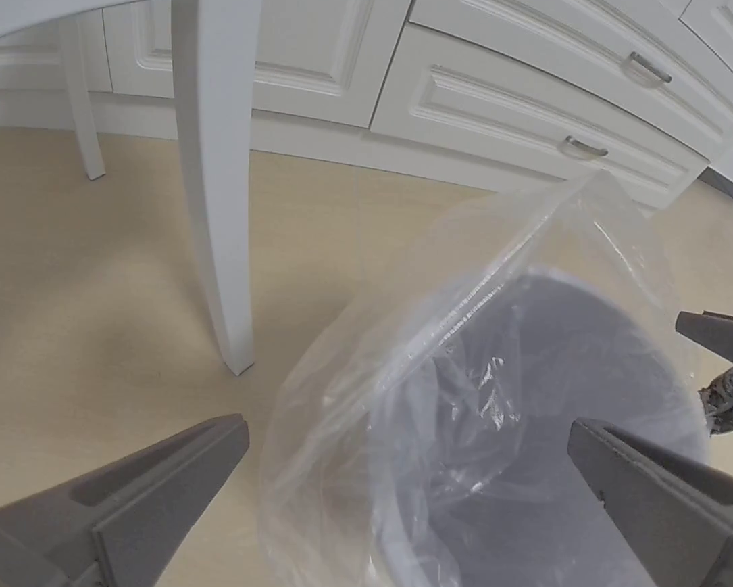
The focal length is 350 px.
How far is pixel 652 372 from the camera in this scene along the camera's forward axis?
0.20m

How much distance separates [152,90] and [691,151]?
3.391ft

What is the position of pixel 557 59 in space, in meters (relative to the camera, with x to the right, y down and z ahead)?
(0.274, -0.339, 0.395)

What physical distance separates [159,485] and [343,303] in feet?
1.25

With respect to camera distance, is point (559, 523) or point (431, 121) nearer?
point (559, 523)

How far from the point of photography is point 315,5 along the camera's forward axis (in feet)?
1.12

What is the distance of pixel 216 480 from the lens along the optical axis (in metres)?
0.09

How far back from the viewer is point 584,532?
0.673 feet

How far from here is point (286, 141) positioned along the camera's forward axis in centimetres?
53.1

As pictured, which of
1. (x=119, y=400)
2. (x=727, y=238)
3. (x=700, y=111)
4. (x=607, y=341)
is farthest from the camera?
(x=727, y=238)

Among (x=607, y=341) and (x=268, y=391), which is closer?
(x=607, y=341)

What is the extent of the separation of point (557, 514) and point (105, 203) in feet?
2.06

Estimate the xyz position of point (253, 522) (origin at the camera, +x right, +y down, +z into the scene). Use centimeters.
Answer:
(-10.8, 21.5, 29.6)

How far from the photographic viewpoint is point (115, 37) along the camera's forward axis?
0.34 meters

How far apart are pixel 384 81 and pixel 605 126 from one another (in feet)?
1.35

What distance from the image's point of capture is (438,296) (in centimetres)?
16.8

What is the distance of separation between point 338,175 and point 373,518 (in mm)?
528

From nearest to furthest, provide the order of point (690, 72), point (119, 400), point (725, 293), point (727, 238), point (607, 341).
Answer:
point (607, 341) < point (119, 400) < point (690, 72) < point (725, 293) < point (727, 238)

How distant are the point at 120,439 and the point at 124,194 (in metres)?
0.33

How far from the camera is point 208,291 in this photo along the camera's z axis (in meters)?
0.24

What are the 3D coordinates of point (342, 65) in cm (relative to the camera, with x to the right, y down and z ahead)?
(-3.8, -30.7, 41.7)

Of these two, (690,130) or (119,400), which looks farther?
(690,130)

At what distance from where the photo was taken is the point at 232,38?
0.10 m
